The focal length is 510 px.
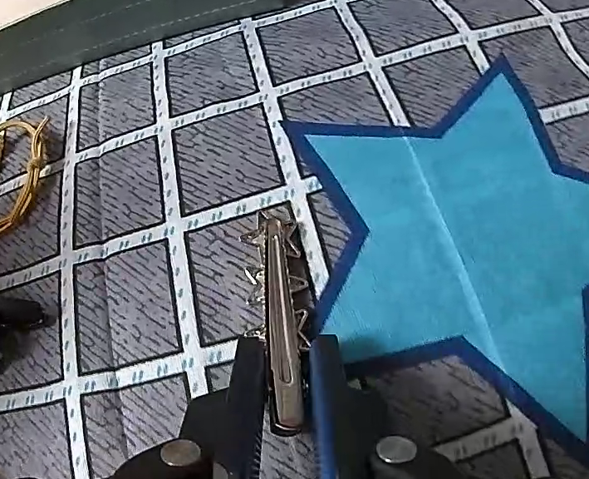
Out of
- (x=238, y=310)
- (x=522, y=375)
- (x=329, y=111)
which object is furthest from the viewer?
(x=329, y=111)

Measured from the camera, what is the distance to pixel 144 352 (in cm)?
13.9

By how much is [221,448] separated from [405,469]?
29 mm

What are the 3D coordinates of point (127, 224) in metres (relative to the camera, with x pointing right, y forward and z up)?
(-0.054, 0.160, 0.005)

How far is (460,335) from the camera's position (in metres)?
0.13

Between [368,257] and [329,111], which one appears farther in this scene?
[329,111]

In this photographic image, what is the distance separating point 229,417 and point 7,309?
9.5cm

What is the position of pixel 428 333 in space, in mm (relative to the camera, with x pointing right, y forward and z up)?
(35, 130, -25)

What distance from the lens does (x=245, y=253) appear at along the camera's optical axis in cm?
14.9

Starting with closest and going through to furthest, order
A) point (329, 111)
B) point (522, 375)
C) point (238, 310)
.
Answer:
point (522, 375), point (238, 310), point (329, 111)

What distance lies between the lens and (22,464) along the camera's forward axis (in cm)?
12.7

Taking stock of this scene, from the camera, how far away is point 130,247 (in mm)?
156

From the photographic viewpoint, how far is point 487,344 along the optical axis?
126 mm

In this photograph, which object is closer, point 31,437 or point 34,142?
point 31,437

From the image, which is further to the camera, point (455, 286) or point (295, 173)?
point (295, 173)

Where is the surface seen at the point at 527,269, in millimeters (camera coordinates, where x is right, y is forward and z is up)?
(65, 133, -9)

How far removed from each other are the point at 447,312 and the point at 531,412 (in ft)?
0.12

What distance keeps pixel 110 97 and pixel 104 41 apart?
1.15 inches

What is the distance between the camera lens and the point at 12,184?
0.18 metres

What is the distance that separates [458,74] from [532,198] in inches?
2.17

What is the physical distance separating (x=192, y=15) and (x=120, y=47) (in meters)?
0.04

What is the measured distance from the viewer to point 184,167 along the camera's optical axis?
6.61 inches

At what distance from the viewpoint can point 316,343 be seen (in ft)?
0.38
